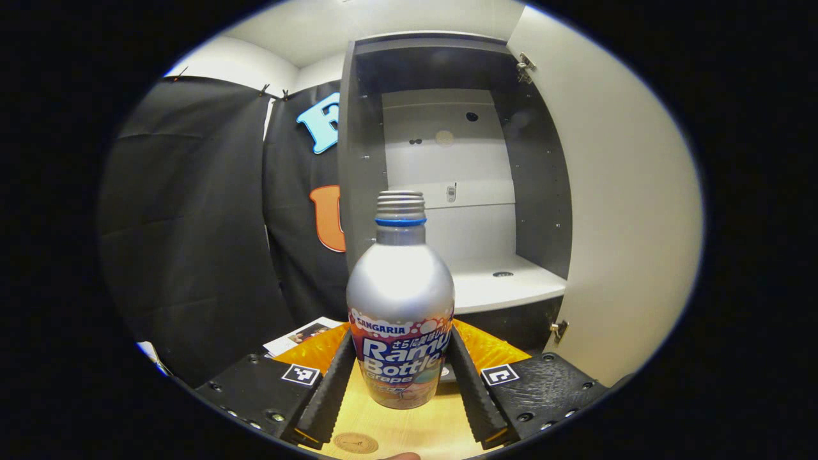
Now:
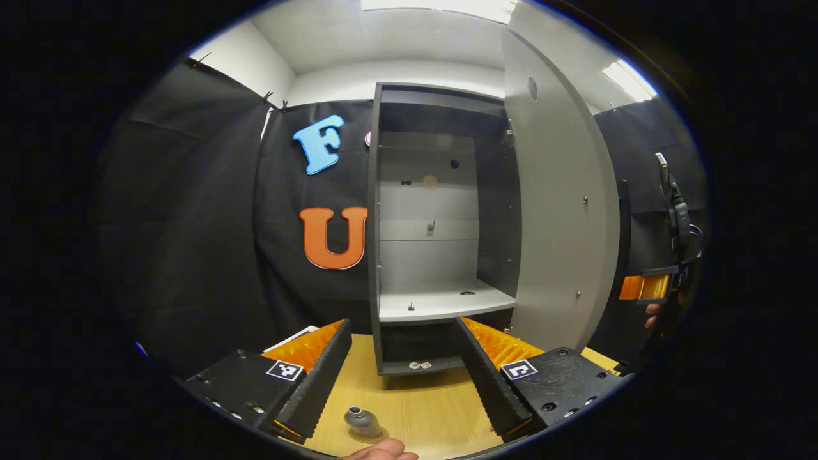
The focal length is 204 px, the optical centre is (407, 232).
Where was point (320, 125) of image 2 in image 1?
[322, 104]
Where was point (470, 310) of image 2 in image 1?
[505, 300]
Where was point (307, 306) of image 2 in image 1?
[324, 294]
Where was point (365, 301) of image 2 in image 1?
hidden
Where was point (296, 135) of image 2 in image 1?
[300, 118]
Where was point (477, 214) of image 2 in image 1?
[508, 173]
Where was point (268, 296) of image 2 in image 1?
[285, 285]
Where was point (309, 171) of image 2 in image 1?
[316, 150]
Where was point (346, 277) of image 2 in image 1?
hidden
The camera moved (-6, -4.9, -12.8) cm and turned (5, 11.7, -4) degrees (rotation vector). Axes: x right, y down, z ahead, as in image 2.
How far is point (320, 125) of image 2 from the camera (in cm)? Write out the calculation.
Same point in image 1: (322, 104)
Lens distortion: too large to triangulate
Estimated depth ≈ 82.0 cm
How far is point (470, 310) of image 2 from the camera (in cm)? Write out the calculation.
Same point in image 1: (505, 300)
Lens distortion: too large to triangulate
Estimated depth ≈ 40.4 cm
